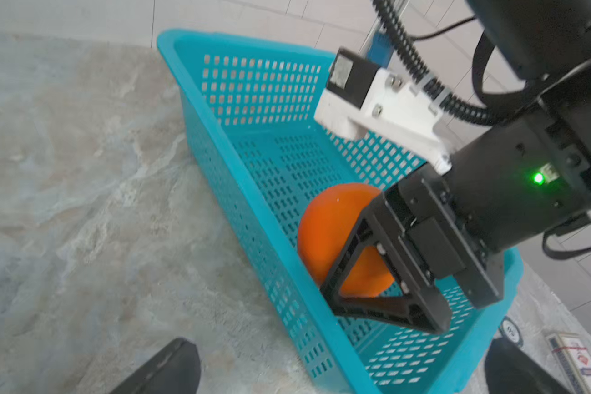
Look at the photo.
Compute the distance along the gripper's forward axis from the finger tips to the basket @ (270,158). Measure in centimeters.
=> Close to 29.5 centimeters.
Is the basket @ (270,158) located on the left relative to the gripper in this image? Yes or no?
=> yes
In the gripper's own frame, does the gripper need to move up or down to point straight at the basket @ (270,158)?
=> Move down.
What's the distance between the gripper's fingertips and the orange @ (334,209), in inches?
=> Approximately 4.9 inches.
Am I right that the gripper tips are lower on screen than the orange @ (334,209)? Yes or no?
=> Yes.
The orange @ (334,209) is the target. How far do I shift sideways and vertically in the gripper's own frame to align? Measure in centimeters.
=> It's 0.5 centimeters to the left and 3.0 centimeters down in the gripper's frame.
